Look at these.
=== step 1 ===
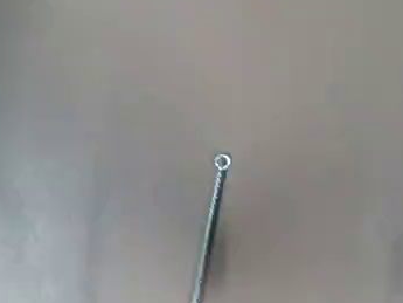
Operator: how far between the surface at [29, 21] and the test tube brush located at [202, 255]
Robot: 12.7cm or so.
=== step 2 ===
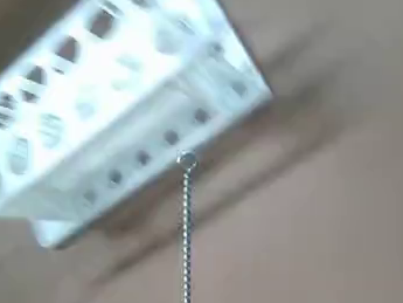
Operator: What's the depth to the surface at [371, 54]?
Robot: Looks like 28.6cm.
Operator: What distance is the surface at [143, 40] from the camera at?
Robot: I'd estimate 24.0cm.
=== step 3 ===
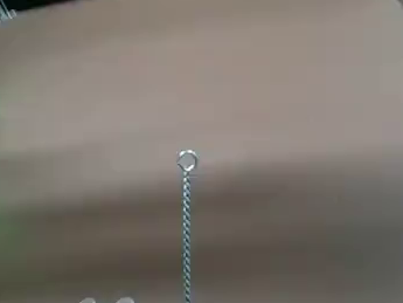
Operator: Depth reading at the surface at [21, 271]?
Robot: 55.9cm, roughly.
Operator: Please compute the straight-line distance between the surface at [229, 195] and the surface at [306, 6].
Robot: My estimate is 56.6cm.
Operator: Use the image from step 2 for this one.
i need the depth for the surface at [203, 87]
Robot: That's 31.5cm.
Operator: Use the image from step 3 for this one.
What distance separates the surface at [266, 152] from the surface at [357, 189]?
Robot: Estimated: 14.0cm.
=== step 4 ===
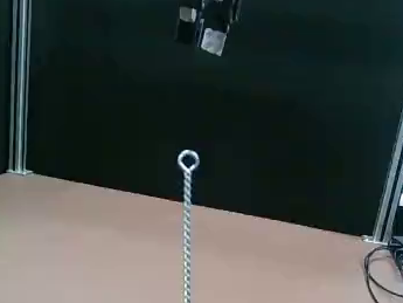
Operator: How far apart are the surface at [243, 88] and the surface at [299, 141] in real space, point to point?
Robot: Approximately 21.7cm.
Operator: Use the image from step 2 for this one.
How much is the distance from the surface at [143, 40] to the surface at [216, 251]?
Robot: Approximately 14.7cm.
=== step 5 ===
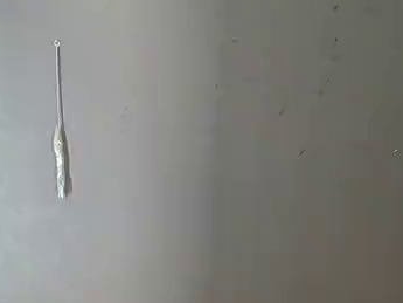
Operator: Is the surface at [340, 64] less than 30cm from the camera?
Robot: No
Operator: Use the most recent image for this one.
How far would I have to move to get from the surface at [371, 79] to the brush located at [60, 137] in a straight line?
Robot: About 38.9cm, straight-line.
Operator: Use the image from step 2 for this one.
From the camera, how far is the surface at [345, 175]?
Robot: About 27.9cm.
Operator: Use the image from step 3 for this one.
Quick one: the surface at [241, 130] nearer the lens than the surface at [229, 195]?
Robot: No
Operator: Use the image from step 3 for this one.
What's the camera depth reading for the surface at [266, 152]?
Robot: About 62.6cm from the camera.
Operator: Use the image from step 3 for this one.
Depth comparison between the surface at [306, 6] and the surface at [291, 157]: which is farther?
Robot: the surface at [306, 6]
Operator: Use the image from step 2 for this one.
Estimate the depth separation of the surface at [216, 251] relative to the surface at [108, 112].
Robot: 6.6cm more distance.
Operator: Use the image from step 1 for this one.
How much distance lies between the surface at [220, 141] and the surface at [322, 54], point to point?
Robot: Looks like 5.4cm.
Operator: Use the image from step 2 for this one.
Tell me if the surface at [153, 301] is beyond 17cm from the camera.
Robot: Yes
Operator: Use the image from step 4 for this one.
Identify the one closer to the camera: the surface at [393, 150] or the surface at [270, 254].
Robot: Closer: the surface at [270, 254]
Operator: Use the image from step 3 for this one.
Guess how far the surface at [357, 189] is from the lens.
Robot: It's 53.4cm away.
